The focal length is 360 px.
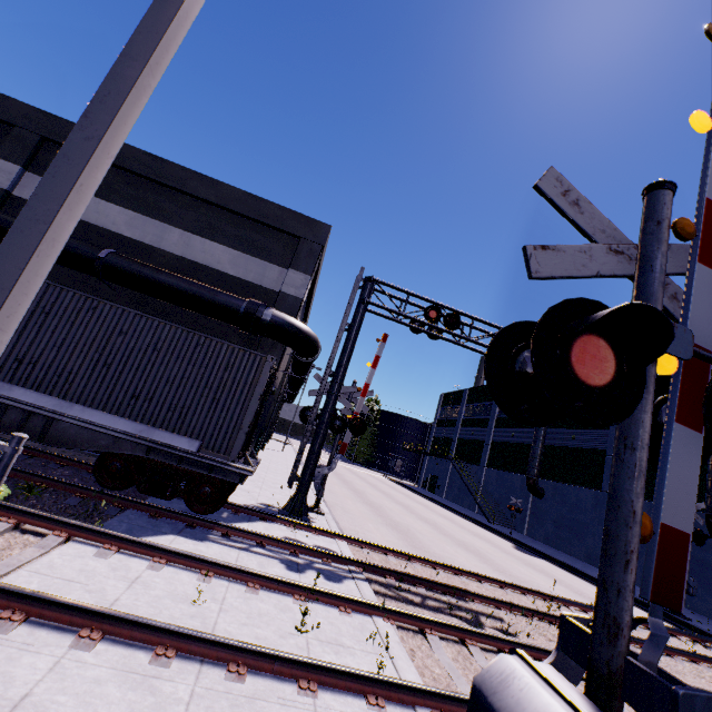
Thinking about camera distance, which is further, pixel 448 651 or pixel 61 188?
pixel 448 651

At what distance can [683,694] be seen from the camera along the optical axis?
1669 mm

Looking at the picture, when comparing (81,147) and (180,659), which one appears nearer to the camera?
(81,147)

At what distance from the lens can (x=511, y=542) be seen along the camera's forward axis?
2505 cm

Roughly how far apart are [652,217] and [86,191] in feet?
12.9

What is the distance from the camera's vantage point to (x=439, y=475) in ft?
161

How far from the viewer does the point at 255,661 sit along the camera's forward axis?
400cm

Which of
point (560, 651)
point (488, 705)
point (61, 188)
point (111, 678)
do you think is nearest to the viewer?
point (488, 705)

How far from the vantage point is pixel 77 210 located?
224 centimetres

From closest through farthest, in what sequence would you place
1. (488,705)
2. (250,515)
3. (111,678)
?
(488,705), (111,678), (250,515)

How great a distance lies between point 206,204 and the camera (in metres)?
14.2

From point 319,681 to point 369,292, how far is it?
11.3 m

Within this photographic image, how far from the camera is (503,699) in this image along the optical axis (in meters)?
1.88

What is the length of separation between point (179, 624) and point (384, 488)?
3319 cm

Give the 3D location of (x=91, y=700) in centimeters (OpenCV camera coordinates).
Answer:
(-223, 291, 301)

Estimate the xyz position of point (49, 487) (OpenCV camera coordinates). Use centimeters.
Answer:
(-637, 274, 740)

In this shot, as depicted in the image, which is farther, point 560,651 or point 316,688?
point 316,688

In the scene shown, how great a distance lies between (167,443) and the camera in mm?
7898

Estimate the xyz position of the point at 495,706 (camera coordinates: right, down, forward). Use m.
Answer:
(0.73, 1.83, 1.86)

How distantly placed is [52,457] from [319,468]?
784cm

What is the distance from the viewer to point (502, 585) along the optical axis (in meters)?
11.4

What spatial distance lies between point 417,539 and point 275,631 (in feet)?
40.4

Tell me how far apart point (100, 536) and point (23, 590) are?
2.09m
